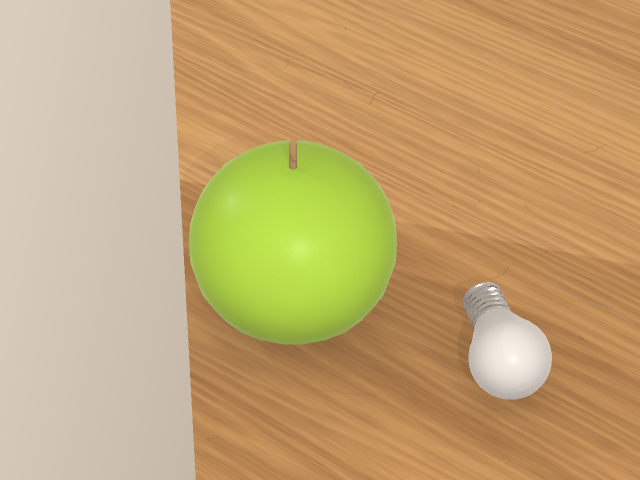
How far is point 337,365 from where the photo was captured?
1.965ft

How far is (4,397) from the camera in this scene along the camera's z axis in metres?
0.359

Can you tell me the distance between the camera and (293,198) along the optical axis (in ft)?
1.862

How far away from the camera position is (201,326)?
2.010ft

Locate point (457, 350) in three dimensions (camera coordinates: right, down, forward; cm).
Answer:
(4.6, 3.7, 60.5)

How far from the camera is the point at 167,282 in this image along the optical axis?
456mm

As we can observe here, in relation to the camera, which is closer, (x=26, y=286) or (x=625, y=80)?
(x=26, y=286)

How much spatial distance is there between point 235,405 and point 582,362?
11.7cm

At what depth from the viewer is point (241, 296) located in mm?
572

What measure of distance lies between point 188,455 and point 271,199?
97 millimetres

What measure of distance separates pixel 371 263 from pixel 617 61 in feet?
0.678

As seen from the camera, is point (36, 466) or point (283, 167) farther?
point (283, 167)

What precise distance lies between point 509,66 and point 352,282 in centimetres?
19.2

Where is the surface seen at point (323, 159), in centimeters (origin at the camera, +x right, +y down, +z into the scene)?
(0.1, -2.6, 58.2)

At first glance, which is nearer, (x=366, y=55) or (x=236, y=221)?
(x=236, y=221)

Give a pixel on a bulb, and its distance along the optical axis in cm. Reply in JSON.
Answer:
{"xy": [504, 346], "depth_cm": 57.1}

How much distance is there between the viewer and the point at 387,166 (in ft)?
2.232

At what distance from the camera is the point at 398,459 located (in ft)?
1.861
